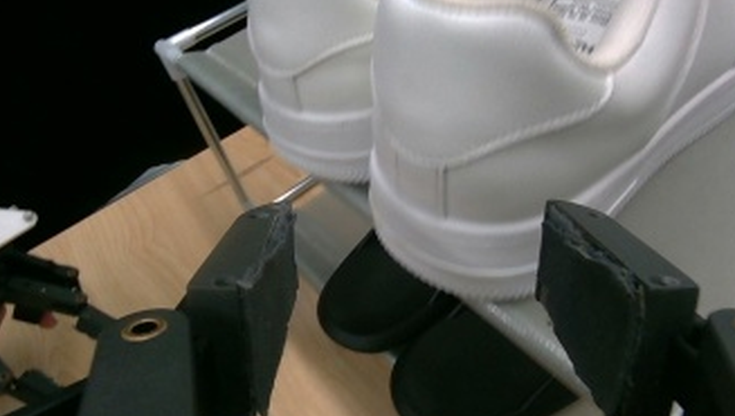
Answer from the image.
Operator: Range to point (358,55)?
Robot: 184 millimetres, roughly.
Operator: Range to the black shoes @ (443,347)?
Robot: 335 millimetres, roughly.
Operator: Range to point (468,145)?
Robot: 141 millimetres, roughly.
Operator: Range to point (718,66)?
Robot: 190 millimetres, roughly.
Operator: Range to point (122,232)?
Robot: 520 millimetres, roughly.
